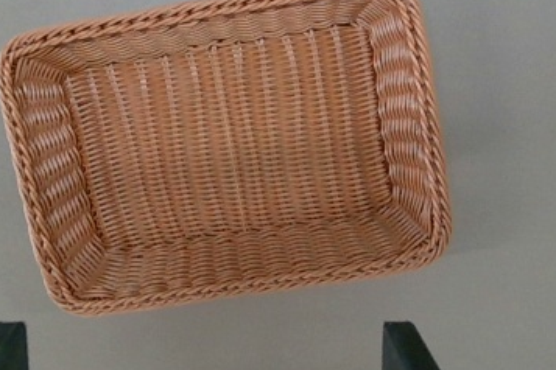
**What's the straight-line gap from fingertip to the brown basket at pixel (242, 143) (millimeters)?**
380 mm

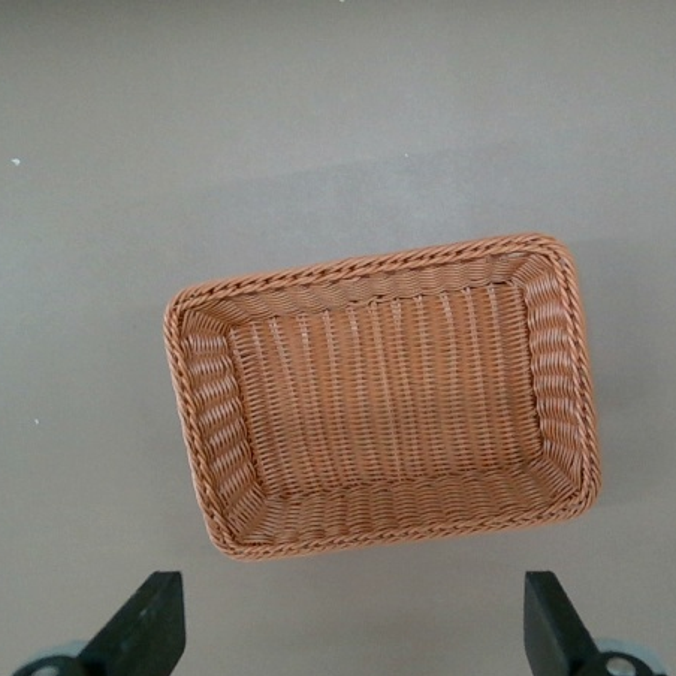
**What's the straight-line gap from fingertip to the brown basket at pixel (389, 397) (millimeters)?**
378 mm

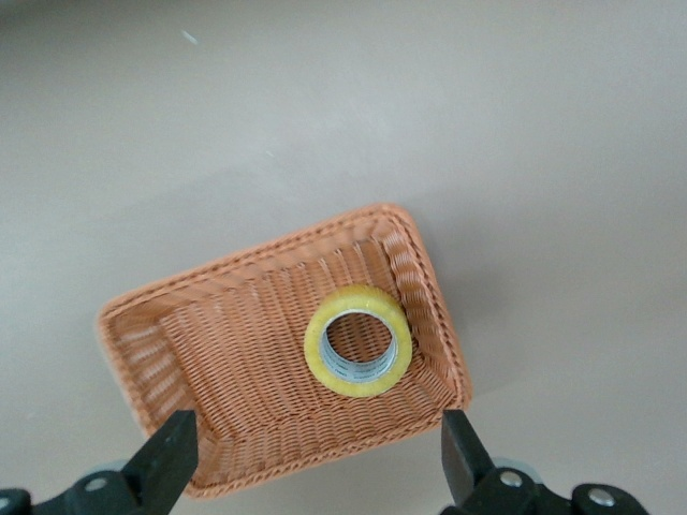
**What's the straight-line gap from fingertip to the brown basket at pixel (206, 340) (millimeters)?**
351 mm

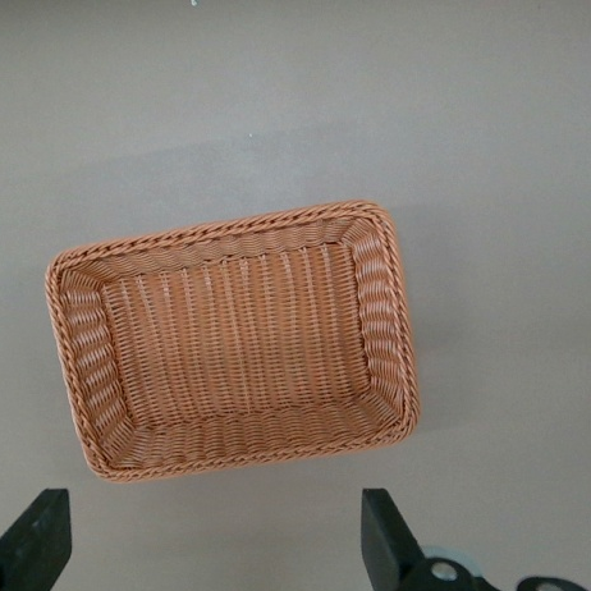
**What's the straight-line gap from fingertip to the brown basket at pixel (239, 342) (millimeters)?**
379 mm

